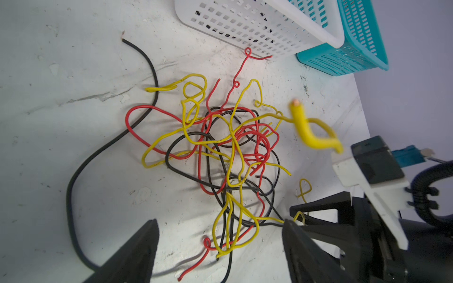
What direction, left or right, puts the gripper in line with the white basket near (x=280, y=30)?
right
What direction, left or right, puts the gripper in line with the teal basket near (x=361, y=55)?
right
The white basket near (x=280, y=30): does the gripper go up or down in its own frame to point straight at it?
up
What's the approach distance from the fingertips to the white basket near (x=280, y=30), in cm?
19
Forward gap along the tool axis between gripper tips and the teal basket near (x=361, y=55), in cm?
28
